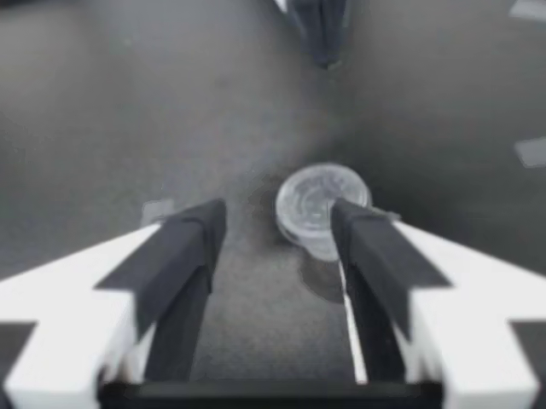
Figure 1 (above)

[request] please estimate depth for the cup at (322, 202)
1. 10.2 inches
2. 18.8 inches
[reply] 1.
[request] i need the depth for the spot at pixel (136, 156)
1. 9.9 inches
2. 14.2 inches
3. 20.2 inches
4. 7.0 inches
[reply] 2.
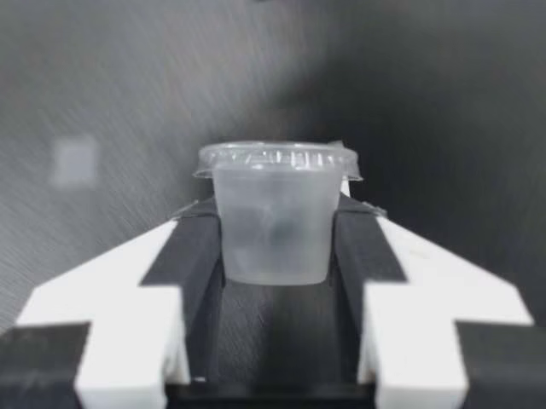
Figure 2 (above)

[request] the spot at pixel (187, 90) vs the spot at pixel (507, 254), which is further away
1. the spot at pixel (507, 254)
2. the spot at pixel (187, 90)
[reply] 2.
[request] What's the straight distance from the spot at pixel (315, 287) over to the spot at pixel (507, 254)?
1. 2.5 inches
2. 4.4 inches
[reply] 1.
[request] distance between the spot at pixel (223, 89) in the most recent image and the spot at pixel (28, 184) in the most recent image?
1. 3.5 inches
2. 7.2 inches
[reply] 1.
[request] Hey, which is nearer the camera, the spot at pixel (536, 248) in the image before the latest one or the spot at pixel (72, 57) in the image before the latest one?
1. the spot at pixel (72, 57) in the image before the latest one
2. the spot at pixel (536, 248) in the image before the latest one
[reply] 2.
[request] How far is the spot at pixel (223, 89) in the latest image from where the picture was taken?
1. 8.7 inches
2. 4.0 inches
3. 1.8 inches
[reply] 1.
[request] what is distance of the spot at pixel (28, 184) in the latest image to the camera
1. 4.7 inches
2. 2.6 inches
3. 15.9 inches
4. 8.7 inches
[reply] 4.
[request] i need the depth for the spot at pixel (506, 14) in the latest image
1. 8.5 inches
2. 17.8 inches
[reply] 1.
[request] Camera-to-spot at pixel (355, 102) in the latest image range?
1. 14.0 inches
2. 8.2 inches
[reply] 2.
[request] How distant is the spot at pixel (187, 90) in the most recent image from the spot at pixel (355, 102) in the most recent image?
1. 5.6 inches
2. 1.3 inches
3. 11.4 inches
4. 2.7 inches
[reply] 4.
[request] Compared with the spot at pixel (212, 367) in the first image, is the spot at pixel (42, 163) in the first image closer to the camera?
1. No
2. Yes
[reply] 1.
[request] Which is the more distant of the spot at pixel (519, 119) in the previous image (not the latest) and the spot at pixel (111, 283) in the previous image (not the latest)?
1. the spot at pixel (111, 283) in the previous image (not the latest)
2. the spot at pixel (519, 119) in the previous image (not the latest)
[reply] 2.
